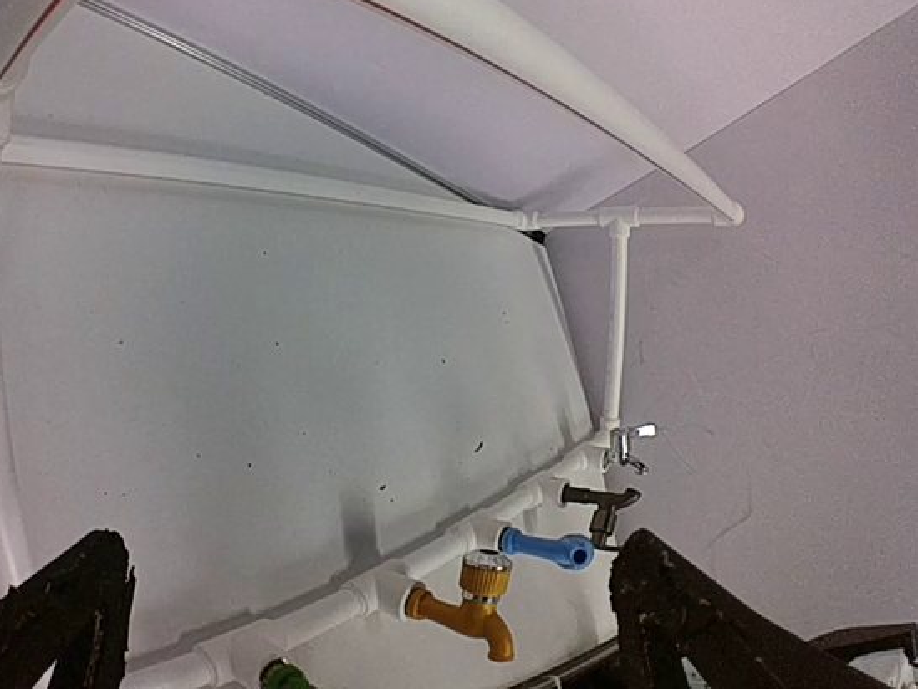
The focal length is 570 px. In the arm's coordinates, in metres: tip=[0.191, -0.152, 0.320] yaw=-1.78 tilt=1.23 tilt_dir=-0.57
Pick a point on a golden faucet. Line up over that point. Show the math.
Golden faucet: pixel (484, 571)
Where the gripper would land: (25, 575)
Error right in the picture ≈ 0.279 m
Error up in the picture ≈ 0.036 m
Picture right, in the arm's axes = (cos(yaw), sin(yaw)) = (cos(-1.78), sin(-1.78)) = (-0.208, -0.978)
Picture up, in the arm's axes = (-sin(yaw), cos(yaw)) = (0.978, -0.208)
Move = error right × picture right + error up × picture up = 0.279 × (-0.208, -0.978) + 0.036 × (0.978, -0.208) = (-0.023, -0.280) m
Target = tip + move = (0.191, -0.152) + (-0.023, -0.280) = (0.168, -0.432) m
Distance to move = √((-0.023)² + (-0.280)²) = 0.281 m
Already lined up (within 0.02 m)? 0.281 ≥ 0.02, so no
